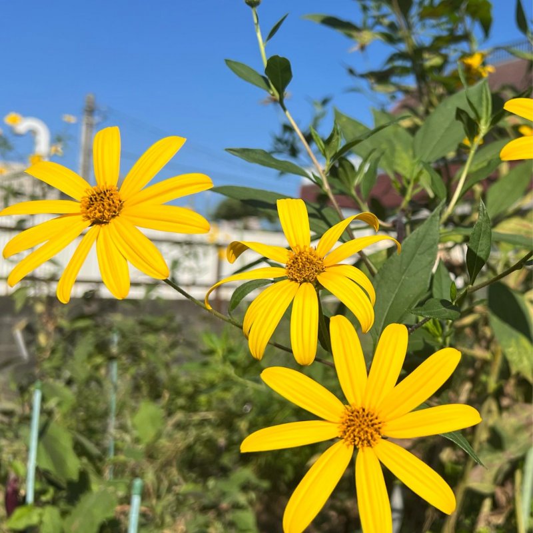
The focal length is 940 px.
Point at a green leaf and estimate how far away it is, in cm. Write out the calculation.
Location: (406, 274)
Edge pixels: (374, 340), (441, 204)
Span in pixels = √((441 - 374)² + (340 - 204)²) = 152 px
True span ≈ 6.1 cm
Depth = focal length · true span / span in pixels = 940 · 6.1 / 152 = 37.7 cm
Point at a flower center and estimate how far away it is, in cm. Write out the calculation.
Location: (101, 204)
Edge pixels: (81, 215), (119, 194)
Span in pixels = √((119 - 81)² + (215 - 194)²) = 43 px
True span ≈ 1.7 cm
Depth = focal length · true span / span in pixels = 940 · 1.7 / 43 = 37.2 cm
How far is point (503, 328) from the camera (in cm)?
53.3
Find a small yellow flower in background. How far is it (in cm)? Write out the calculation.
Location: (304, 281)
Edge pixels: (249, 346), (368, 213)
Span in pixels = √((368 - 249)² + (346 - 213)²) = 178 px
True span ≈ 6.6 cm
Depth = focal length · true span / span in pixels = 940 · 6.6 / 178 = 34.9 cm
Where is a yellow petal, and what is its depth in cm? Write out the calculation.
Location: (432, 421)
Edge pixels: (383, 430), (478, 413)
Span in pixels = √((478 - 383)² + (430 - 413)²) = 97 px
True span ≈ 3.4 cm
Depth = focal length · true span / span in pixels = 940 · 3.4 / 97 = 32.9 cm
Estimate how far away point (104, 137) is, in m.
0.379
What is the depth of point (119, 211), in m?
0.367
